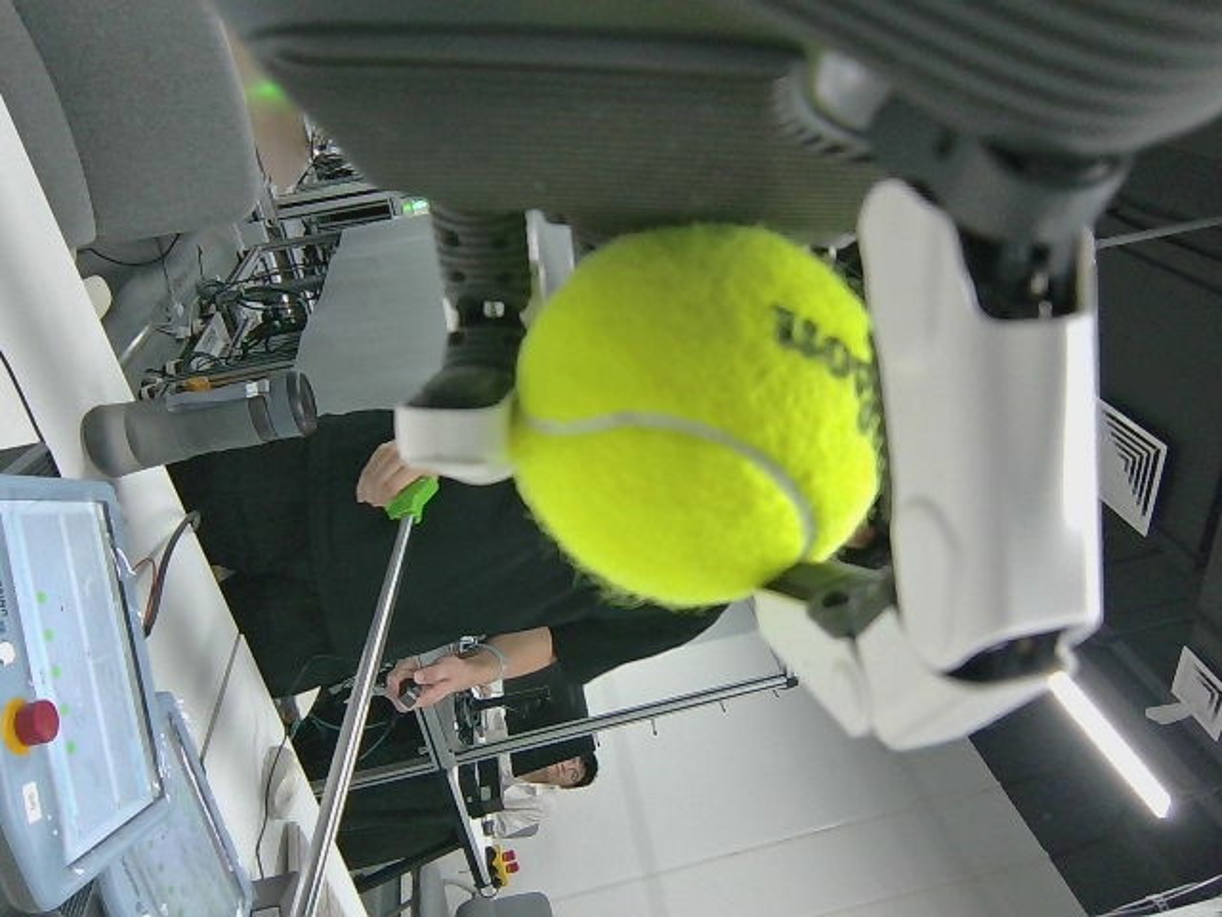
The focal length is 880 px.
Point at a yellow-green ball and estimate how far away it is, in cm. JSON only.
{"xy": [694, 440], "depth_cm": 10.7}
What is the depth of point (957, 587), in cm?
8.1
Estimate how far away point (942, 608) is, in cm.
8.3
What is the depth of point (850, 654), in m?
0.105
